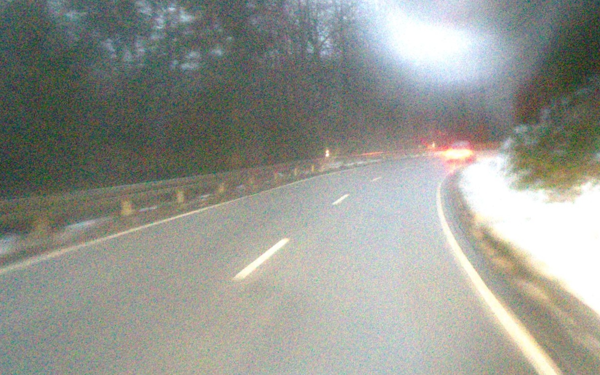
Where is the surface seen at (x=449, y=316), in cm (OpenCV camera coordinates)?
(144, 118, 775)

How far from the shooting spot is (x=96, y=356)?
635cm

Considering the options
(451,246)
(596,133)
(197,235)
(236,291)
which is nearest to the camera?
(236,291)

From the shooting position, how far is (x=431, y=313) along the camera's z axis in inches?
309

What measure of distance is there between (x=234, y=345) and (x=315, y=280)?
3.20m

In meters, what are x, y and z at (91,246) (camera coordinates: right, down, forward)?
(-3.29, 0.88, 13.25)

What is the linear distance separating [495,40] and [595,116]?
24.7 metres

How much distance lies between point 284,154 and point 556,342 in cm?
4488

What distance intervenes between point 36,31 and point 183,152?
8382mm

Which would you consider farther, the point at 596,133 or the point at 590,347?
the point at 596,133

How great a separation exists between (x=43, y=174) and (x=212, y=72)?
14682mm

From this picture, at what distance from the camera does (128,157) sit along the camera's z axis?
27.5m

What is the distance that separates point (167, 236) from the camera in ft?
48.3

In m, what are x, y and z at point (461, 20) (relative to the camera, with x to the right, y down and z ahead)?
(7.85, -7.75, 38.71)

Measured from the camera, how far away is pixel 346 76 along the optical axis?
2603 inches

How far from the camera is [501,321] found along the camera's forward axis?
301 inches

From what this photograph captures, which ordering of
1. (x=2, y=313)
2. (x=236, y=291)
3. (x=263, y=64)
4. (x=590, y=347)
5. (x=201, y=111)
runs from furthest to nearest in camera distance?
1. (x=263, y=64)
2. (x=201, y=111)
3. (x=236, y=291)
4. (x=2, y=313)
5. (x=590, y=347)

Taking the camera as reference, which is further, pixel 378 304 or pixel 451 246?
pixel 451 246

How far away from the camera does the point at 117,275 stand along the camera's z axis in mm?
10369

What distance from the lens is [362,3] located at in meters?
58.4

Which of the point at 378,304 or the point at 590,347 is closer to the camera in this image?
the point at 590,347

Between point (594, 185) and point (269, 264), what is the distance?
31.6ft

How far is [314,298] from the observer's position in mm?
8811
